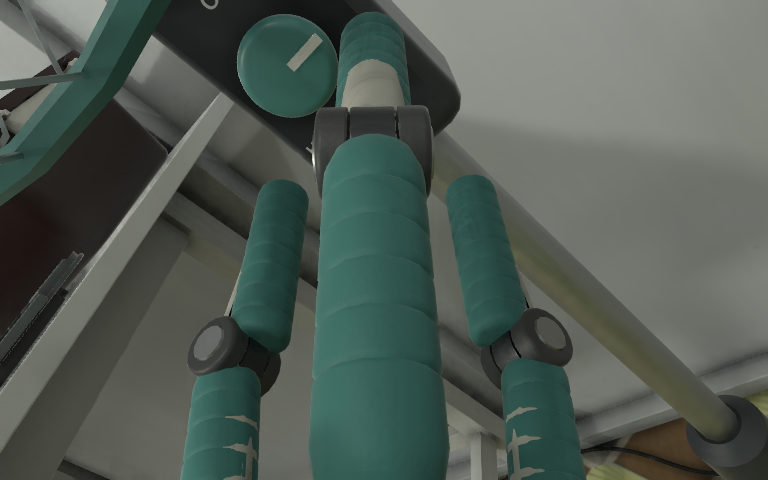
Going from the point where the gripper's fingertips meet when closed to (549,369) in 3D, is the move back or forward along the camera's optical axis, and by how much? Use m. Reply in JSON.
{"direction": "back", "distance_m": 0.023}

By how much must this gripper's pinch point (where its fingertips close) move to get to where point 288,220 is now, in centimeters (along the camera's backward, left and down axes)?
(-0.4, 2.2, 1.0)

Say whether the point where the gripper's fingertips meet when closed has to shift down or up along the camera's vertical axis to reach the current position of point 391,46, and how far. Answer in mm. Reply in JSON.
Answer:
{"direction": "up", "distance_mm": 22}

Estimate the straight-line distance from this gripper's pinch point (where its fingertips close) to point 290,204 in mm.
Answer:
24

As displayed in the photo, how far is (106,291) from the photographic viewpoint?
1.217 feet

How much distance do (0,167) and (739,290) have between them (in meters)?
0.848

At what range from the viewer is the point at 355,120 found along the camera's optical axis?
7.3cm

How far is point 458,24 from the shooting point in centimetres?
54.5

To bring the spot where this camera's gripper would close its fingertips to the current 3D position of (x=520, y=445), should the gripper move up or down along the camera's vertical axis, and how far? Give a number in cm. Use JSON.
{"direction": "down", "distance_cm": 5.3}

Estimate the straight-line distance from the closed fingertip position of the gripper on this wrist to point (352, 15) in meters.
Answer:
0.075

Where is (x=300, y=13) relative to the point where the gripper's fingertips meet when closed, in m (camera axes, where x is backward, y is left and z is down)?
(-0.045, 0.025, -0.059)

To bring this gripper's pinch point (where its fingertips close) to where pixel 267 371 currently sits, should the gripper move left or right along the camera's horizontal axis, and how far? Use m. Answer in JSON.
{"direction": "left", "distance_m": 0.023}

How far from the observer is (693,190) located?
25.27 inches

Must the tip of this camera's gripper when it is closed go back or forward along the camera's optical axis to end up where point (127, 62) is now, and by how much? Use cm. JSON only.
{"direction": "back", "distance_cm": 3.7}

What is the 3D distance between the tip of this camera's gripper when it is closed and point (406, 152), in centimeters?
6.2

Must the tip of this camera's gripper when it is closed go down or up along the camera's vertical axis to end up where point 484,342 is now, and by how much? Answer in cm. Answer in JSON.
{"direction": "down", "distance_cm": 3.7}

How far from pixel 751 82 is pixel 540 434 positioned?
603 mm

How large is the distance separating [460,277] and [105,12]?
89 millimetres

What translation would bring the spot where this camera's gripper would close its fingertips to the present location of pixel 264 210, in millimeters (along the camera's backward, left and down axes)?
(-6, 29, 7)

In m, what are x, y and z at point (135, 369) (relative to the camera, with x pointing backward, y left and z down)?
(-1.025, 0.471, 0.245)
